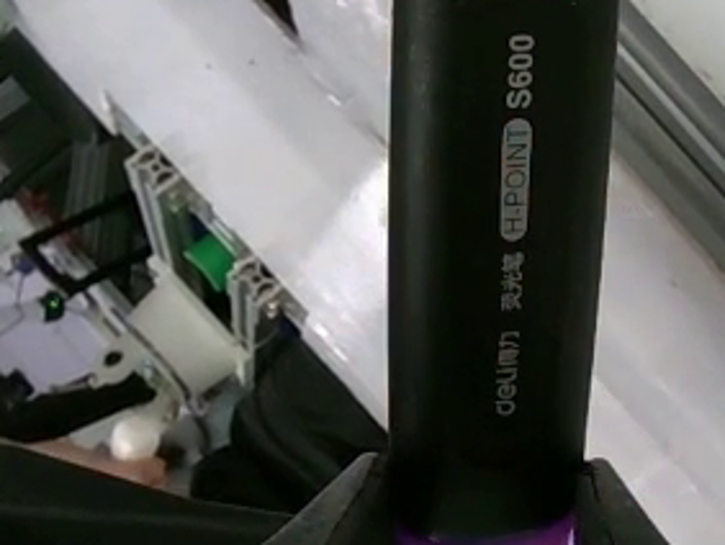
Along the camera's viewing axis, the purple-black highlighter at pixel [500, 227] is 11 cm out.
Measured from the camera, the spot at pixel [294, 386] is 105 cm away.
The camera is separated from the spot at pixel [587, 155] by 11 cm.
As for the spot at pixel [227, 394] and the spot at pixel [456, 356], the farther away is the spot at pixel [227, 394].
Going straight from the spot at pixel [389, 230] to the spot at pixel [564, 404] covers 3 cm.
